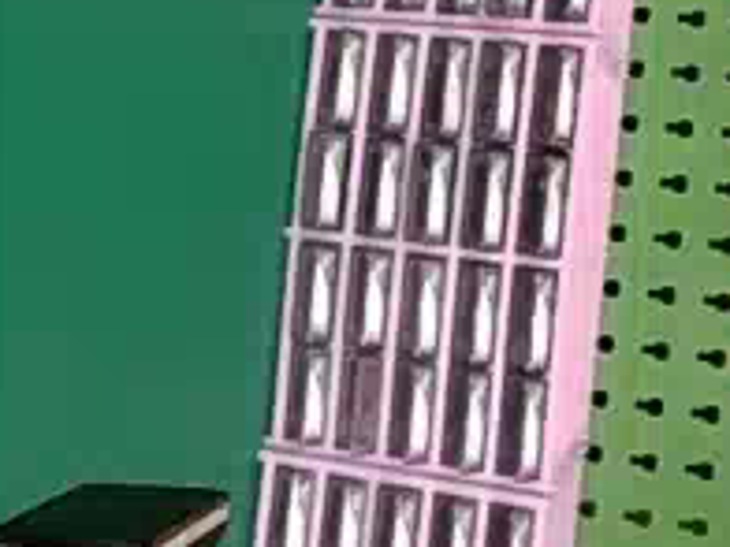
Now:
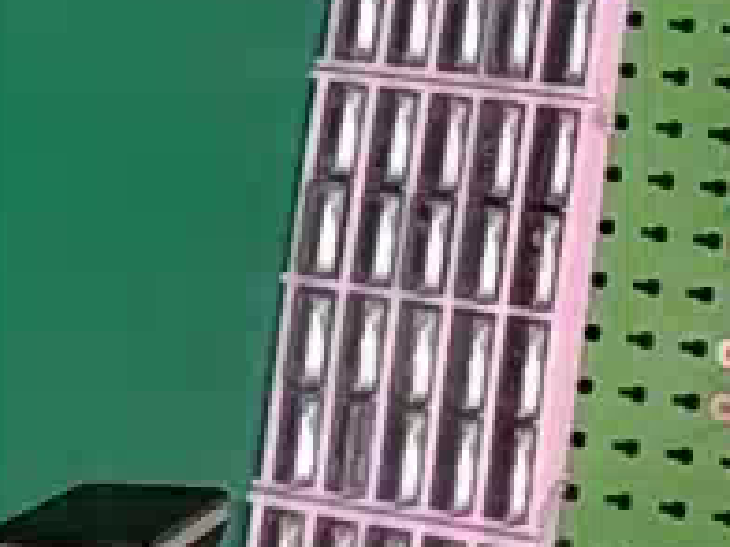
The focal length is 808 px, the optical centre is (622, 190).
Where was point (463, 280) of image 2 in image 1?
[468, 230]
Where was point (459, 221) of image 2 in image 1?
[462, 168]
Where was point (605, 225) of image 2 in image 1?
[621, 176]
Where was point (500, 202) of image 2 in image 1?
[504, 147]
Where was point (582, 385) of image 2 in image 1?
[603, 343]
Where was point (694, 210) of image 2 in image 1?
[715, 158]
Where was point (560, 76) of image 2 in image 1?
[562, 13]
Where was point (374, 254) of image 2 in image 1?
[376, 205]
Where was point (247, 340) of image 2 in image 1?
[250, 294]
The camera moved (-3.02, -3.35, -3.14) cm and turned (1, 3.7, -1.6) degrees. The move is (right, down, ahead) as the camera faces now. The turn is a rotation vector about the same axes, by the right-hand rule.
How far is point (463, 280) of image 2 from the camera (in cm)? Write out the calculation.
In image 1: (468, 230)
Lens distortion: small
Corrected for the turn = (468, 230) rotated by (-1, -3.7, 1.6) degrees = (412, 240)
Shift in x = 412 - 463 = -51 px
Pixels from centre = 412 - 622 = -210 px
Depth = (focal length * move right - pixels from centre * move ahead) / shift = (808 * (-3.02) - (-210) * (-3.14)) / (-51) = (-2440.16 - 659.4) / (-51) = -3099.56 / (-51) = 60.8 cm
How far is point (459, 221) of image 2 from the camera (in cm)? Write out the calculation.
In image 1: (462, 168)
Lens distortion: small
Corrected for the turn = (462, 168) rotated by (-1, -3.7, 1.6) degrees = (408, 177)
Shift in x = 408 - 459 = -51 px
Pixels from centre = 408 - 622 = -214 px
Depth = (focal length * move right - pixels from centre * move ahead) / shift = (808 * (-3.02) - (-214) * (-3.14)) / (-51) = (-2440.16 - 671.96) / (-51) = -3112.12 / (-51) = 61.0 cm
